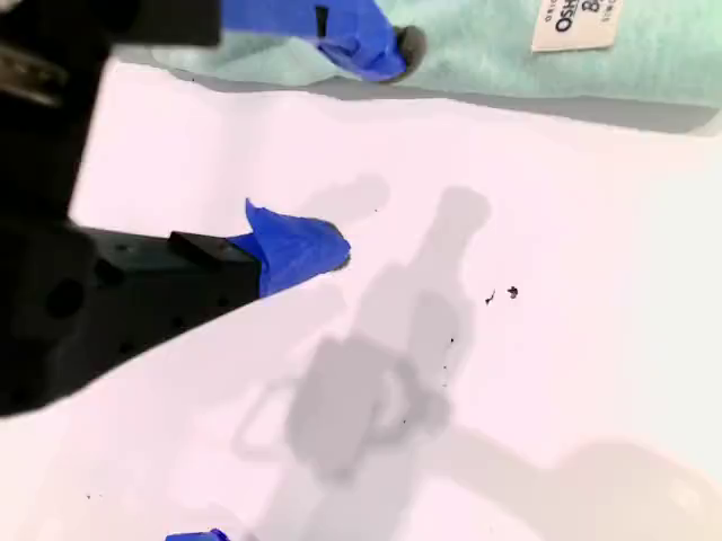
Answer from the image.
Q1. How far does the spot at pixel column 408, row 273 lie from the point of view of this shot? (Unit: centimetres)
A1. 17.5 cm

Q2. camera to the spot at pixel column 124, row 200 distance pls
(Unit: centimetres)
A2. 25.4 cm

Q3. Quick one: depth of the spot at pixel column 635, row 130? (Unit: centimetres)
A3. 15.7 cm

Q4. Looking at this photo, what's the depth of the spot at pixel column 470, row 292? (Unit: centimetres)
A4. 16.5 cm

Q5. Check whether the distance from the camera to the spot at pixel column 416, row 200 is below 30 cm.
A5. yes

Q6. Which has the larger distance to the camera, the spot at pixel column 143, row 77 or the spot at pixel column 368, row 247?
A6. the spot at pixel column 143, row 77

